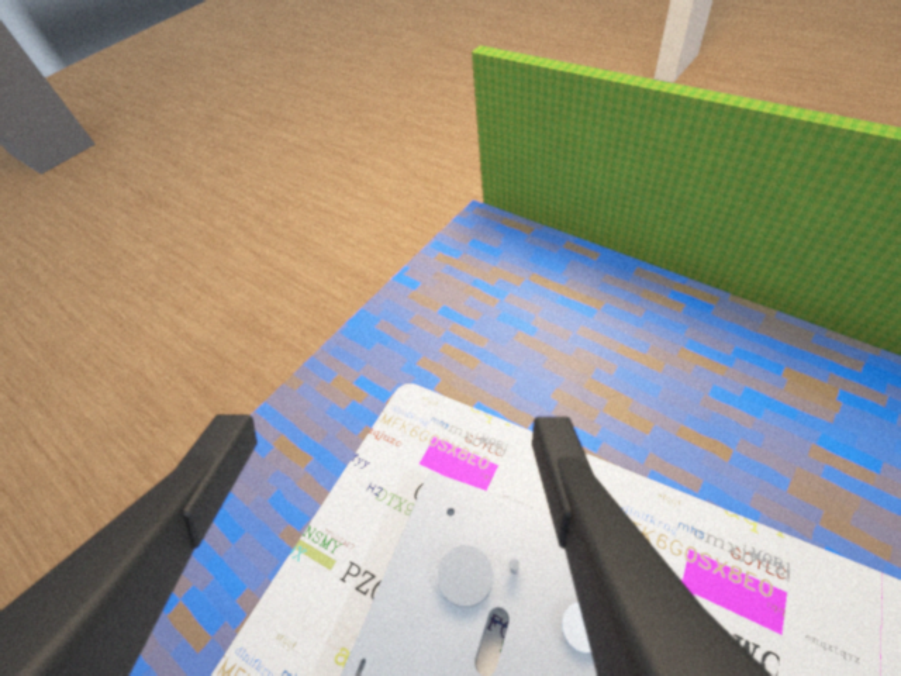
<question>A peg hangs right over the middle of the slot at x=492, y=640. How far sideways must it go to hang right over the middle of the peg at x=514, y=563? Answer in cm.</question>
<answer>5.6 cm.</answer>
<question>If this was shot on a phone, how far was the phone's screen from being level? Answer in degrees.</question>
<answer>38 deg.</answer>
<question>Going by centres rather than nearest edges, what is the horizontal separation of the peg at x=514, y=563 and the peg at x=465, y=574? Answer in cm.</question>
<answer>4.2 cm.</answer>
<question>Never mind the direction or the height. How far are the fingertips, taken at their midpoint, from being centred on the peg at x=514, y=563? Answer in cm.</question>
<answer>5.0 cm.</answer>
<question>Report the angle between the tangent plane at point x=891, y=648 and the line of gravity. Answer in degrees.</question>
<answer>90 deg.</answer>
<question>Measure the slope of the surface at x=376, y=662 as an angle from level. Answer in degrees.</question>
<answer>0 deg.</answer>
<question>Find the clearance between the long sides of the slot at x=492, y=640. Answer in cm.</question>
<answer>1.8 cm.</answer>
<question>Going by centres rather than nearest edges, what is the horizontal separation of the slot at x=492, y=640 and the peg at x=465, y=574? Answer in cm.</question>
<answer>5.0 cm.</answer>
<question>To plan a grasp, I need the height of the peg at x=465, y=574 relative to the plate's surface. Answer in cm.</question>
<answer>1.1 cm.</answer>
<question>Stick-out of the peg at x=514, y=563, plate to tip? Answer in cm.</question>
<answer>2.1 cm.</answer>
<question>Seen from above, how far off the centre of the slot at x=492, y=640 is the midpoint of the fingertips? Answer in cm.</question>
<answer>1.1 cm.</answer>
